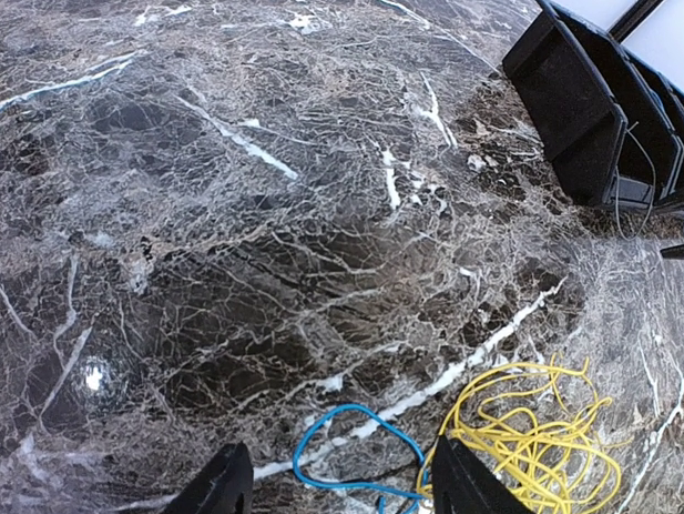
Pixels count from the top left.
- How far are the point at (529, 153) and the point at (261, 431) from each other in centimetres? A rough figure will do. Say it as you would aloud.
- Twenty-six centimetres.
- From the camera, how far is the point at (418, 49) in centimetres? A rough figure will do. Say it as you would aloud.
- Twenty-seven centimetres.
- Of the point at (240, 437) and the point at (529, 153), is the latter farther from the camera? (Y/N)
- Y.
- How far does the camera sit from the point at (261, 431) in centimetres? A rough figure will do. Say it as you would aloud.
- Fourteen centimetres.
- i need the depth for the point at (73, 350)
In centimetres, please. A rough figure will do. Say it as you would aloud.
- Thirteen centimetres.
